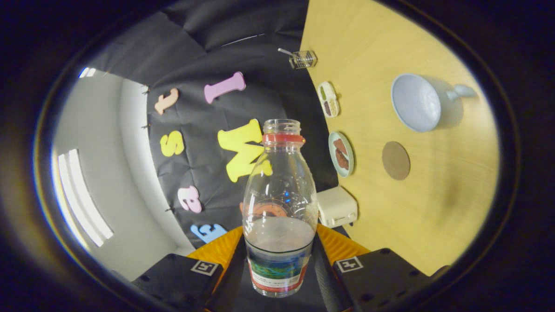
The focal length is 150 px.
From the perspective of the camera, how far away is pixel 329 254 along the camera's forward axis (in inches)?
3.05

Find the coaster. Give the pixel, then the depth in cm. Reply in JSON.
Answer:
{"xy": [396, 160], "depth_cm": 25.3}

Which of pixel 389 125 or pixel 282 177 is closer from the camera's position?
pixel 282 177

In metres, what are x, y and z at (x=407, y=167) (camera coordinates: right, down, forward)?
(0.253, 0.019, 0.215)

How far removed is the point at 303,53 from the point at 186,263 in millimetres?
694

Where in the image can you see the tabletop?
(440,202)

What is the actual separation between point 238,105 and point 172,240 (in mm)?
1884

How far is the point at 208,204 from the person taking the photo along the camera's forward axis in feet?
3.274

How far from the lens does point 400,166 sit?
0.795ft

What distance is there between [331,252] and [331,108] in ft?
1.824

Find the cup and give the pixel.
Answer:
(416, 103)

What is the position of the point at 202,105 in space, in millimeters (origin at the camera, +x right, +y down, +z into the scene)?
(-498, -402, 889)

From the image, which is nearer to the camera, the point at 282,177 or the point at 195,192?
the point at 282,177

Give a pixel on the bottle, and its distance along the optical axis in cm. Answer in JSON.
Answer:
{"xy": [279, 211], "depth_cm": 9.2}

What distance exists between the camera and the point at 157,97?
938 millimetres

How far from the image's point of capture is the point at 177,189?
40.60 inches

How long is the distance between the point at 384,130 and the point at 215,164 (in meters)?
0.933

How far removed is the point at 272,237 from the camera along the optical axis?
90 mm

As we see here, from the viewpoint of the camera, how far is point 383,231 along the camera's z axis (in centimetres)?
34.6

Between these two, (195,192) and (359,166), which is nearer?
(359,166)

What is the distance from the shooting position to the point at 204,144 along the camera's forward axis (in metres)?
0.933
